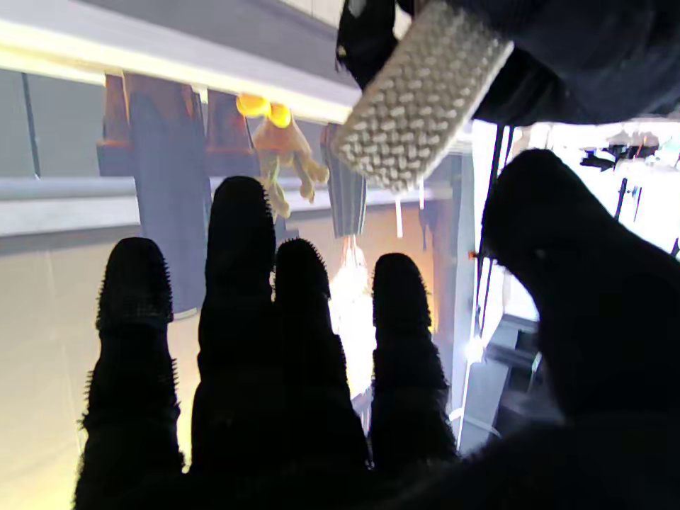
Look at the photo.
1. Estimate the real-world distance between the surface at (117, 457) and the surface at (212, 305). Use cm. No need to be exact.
4 cm.
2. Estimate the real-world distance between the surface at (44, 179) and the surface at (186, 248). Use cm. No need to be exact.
15 cm.
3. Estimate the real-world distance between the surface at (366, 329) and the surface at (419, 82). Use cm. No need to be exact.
64 cm.
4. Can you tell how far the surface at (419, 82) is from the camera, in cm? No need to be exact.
14 cm.
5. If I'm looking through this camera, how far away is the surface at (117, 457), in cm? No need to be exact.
8 cm.
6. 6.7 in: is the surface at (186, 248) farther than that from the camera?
Yep.
